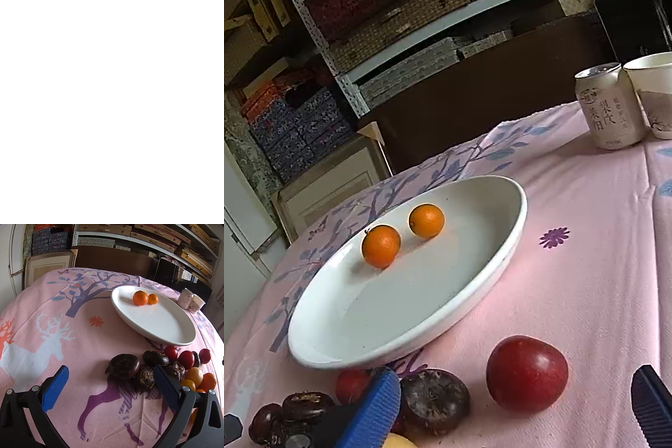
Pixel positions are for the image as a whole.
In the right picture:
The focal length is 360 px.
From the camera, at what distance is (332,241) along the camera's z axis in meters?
0.606

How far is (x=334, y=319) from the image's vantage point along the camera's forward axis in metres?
0.345

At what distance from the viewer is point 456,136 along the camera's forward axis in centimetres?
124.9

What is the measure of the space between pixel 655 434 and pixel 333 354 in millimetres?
264

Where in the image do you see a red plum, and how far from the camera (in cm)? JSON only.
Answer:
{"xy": [527, 373], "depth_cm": 14.9}

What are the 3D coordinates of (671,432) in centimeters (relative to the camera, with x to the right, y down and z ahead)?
(5.1, 4.8, 6.1)

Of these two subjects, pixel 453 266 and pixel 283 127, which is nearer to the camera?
pixel 453 266

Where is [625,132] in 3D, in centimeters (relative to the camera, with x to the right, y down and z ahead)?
(18.4, -10.4, 34.0)

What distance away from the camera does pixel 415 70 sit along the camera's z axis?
4.045ft

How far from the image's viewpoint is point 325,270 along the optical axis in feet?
1.316

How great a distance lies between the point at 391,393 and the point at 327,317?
27.3cm

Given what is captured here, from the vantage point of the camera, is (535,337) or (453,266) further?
(453,266)

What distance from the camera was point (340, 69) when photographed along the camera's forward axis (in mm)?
1245

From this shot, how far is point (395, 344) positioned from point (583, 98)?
1.004ft

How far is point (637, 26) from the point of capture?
2.707ft

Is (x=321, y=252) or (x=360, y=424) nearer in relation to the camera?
(x=360, y=424)

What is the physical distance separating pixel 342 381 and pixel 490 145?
43.9cm

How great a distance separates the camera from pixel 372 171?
1334mm
